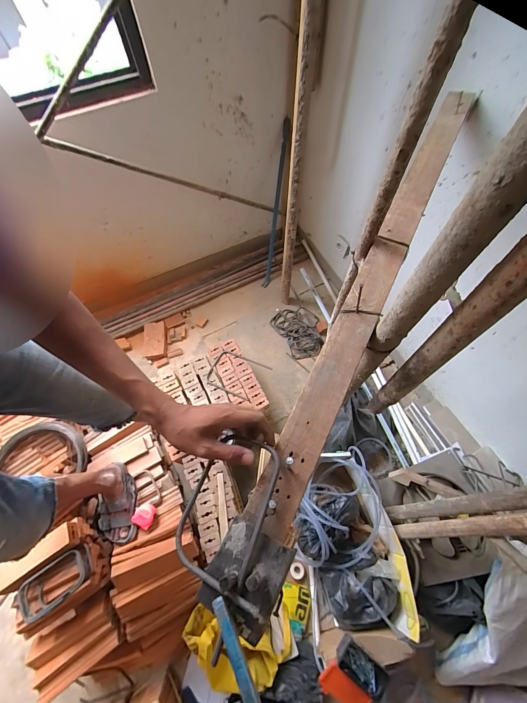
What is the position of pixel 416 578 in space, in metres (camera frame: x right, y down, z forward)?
(0.527, 0.780, 0.977)

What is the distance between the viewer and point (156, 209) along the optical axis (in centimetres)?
129.1

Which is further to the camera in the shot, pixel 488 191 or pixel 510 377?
pixel 510 377

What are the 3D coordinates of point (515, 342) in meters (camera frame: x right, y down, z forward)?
(0.735, -0.025, 0.835)

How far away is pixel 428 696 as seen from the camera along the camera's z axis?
92.6 cm

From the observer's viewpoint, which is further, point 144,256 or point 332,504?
point 144,256

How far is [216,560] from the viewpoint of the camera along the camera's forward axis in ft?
1.08

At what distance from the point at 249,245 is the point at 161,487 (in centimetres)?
132.8

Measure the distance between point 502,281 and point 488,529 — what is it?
2.215ft

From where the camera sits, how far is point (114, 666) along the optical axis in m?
0.94

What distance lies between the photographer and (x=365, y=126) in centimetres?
103.2

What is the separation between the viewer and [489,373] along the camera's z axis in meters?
0.97

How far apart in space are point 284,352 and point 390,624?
3.507 ft

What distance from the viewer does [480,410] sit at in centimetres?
108.1

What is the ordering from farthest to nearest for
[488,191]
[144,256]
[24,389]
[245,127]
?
[144,256]
[245,127]
[24,389]
[488,191]

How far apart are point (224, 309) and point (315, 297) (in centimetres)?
50.2

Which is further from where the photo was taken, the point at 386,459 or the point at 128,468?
the point at 386,459

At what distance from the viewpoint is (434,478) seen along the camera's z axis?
104.3 cm

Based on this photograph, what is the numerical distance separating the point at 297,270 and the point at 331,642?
1594 mm

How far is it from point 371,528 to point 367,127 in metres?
1.40

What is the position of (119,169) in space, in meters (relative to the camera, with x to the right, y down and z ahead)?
(-0.513, -0.647, 1.061)

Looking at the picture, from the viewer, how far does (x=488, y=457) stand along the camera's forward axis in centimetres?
107.1

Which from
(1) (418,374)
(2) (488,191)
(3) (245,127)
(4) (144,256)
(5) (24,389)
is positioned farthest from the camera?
(4) (144,256)
